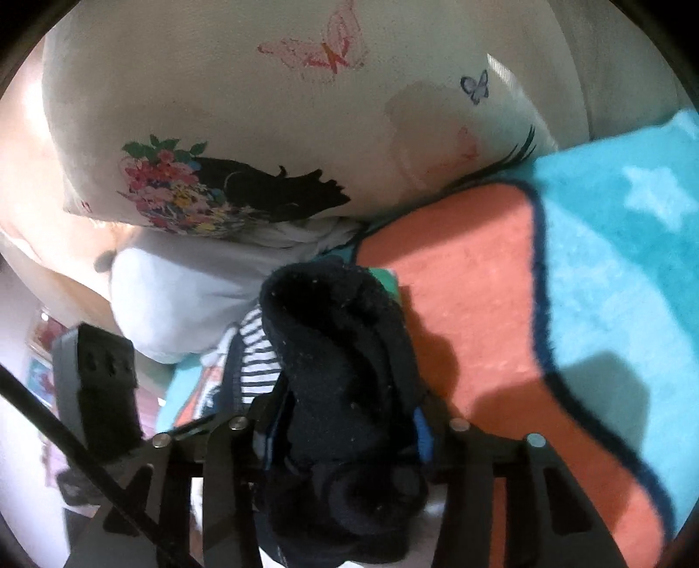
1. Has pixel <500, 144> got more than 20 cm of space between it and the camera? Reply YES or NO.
NO
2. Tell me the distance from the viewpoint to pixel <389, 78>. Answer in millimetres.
~80 mm
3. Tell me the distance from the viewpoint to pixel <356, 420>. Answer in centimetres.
~8.4 cm
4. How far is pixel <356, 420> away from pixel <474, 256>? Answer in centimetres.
~10.1 cm
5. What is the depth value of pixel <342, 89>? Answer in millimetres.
~84 mm
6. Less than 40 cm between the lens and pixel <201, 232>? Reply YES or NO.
YES
